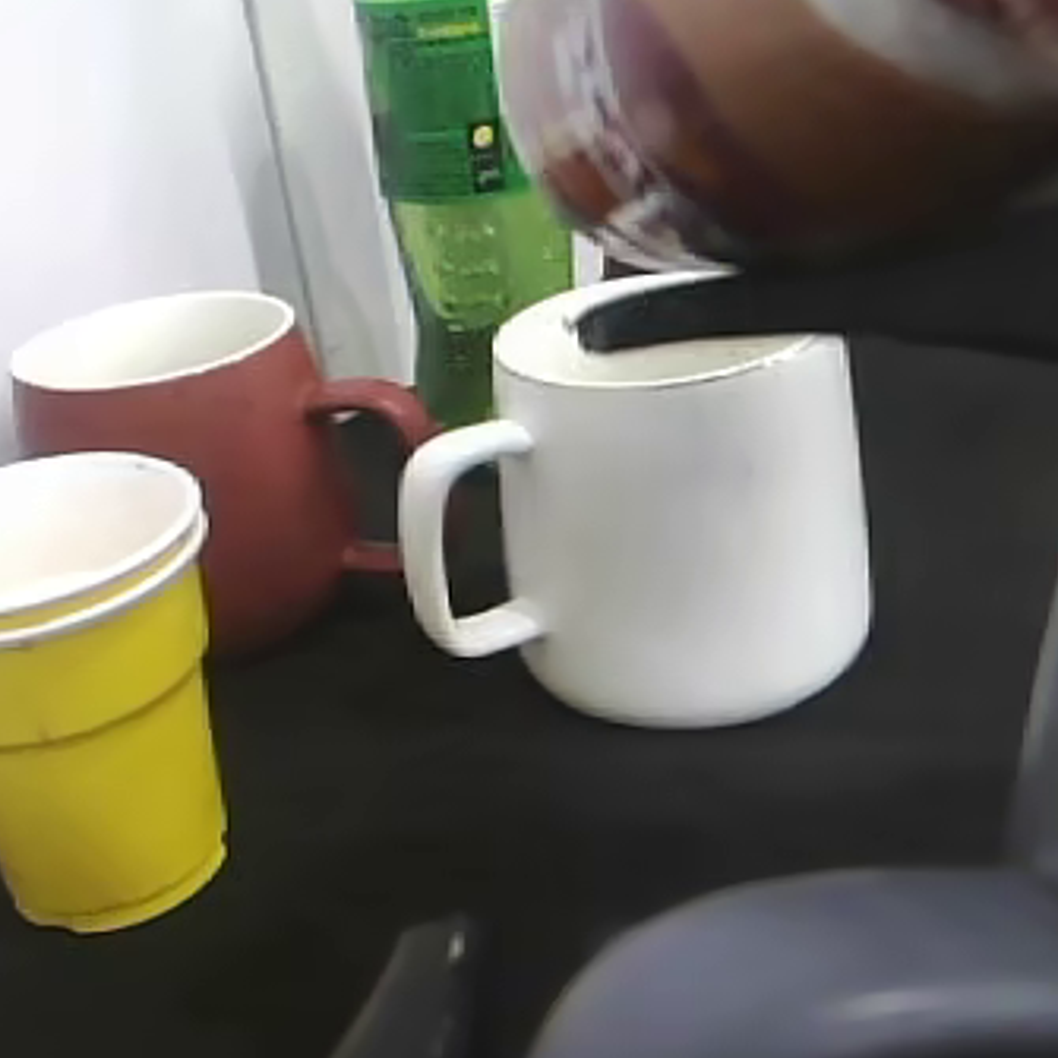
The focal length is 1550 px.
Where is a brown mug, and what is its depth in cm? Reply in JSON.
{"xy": [200, 380], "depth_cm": 39.3}
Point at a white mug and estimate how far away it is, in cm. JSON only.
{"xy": [677, 481], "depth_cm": 33.3}
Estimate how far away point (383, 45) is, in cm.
46.2
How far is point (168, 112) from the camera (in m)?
0.507
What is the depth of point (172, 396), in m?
0.391
